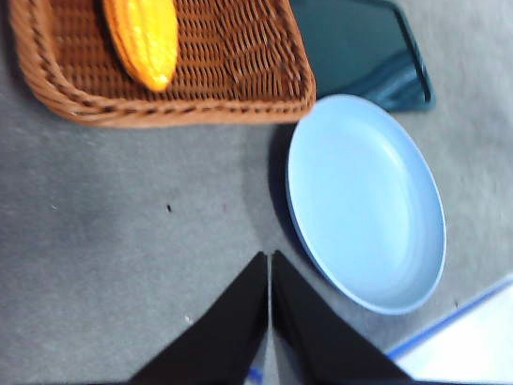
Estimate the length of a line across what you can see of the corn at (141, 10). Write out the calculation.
Actual size ≈ 4.3 cm
Endpoints: (106, 16), (173, 6)
Size in the image = √((173 - 106)² + (16 - 6)²) = 68 px
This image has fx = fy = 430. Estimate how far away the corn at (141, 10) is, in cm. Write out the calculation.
Distance = focal length × actual size / size in the image = 430 × 4.3 / 68 = 27.2 cm
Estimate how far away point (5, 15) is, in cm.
27.5
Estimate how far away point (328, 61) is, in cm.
45.9
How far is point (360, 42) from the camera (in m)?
0.508
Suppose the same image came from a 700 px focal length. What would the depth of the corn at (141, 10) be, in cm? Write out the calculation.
Distance = focal length × actual size / size in the image = 700 × 4.3 / 68 = 44.3 cm
